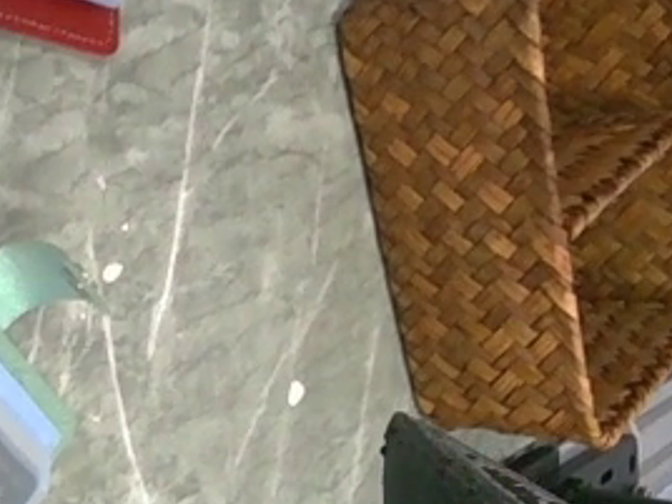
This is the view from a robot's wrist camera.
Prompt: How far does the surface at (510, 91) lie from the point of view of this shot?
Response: 40.3 cm

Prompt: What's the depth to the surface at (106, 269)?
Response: 33.8 cm

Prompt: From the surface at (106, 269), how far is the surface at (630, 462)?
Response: 41.7 cm

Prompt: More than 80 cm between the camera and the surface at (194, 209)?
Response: Nope

